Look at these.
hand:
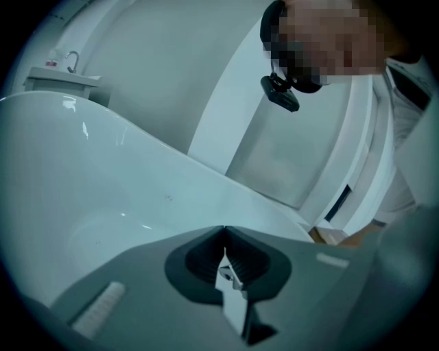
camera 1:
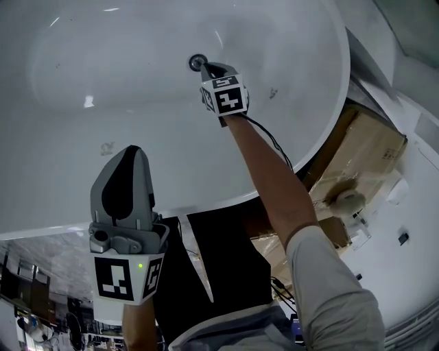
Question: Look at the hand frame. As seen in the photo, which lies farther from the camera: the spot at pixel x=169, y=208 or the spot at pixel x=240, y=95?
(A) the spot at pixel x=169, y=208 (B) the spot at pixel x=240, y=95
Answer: A

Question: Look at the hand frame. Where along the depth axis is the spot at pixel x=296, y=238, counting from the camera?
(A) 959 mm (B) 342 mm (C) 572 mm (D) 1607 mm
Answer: B

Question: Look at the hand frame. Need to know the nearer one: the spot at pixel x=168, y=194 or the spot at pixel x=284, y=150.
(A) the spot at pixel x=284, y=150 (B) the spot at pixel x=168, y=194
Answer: B

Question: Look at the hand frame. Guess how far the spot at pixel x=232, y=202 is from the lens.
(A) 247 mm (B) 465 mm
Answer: B

